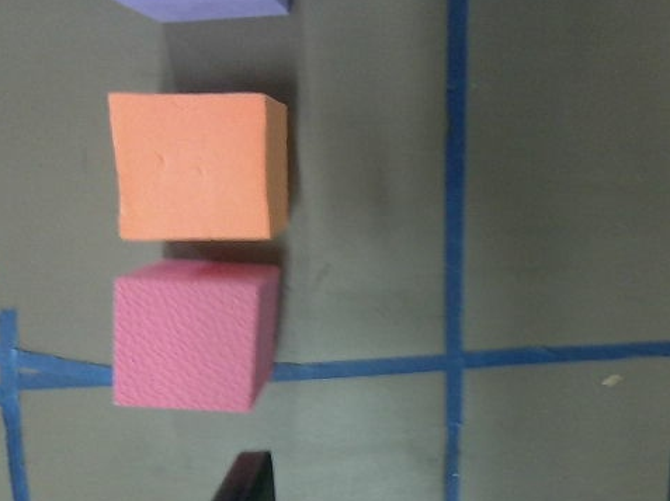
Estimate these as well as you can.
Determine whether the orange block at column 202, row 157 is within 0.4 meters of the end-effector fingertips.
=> Yes
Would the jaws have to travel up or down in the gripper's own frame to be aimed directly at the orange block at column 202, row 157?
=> Up
